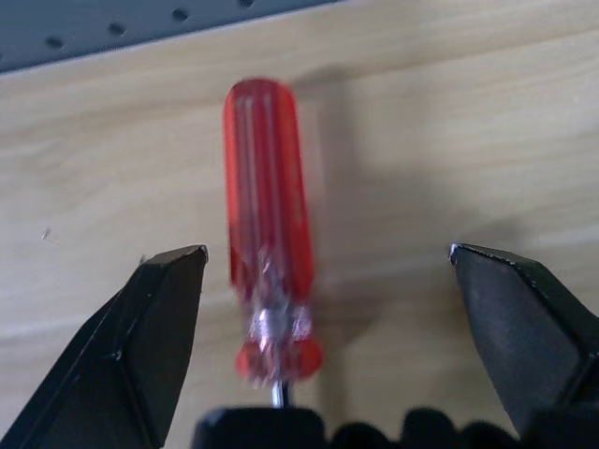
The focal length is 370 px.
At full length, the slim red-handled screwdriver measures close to 3.4 in.
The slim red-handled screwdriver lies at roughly 3.9 in from the camera.
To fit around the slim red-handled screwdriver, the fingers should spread 0.9 in.
